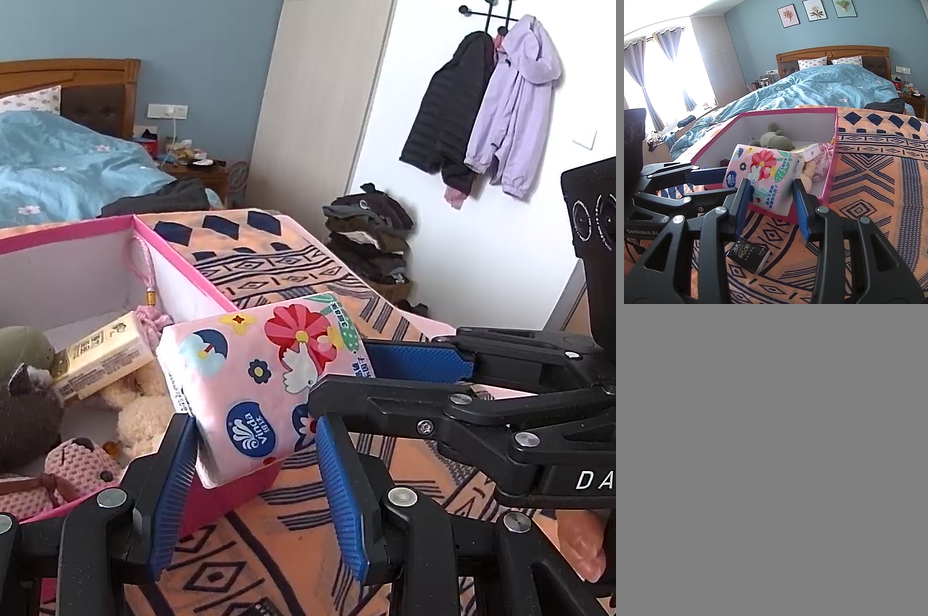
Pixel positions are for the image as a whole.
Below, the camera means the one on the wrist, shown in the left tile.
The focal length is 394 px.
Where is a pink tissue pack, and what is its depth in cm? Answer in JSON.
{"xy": [257, 384], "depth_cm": 12.5}
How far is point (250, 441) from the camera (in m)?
0.11
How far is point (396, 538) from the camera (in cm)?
6.7
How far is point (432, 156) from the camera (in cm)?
138.1
